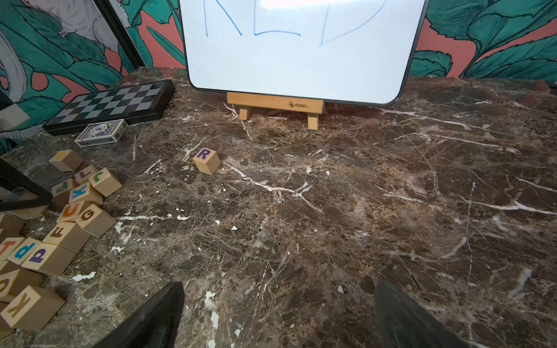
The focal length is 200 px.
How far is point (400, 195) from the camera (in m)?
0.274
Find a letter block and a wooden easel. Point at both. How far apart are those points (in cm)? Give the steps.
Letter block: pixel (207, 161), depth ≈ 32.5 cm
Wooden easel: pixel (248, 100), depth ≈ 38.2 cm
Offset in the image plane ≈ 13.0 cm
Depth offset = 38.2 - 32.5 = 5.7 cm
Distance = √(offset in the image plane² + depth offset²) = √(13.0² + 5.7²) = 14.2 cm
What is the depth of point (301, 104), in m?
0.353
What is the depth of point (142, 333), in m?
0.068
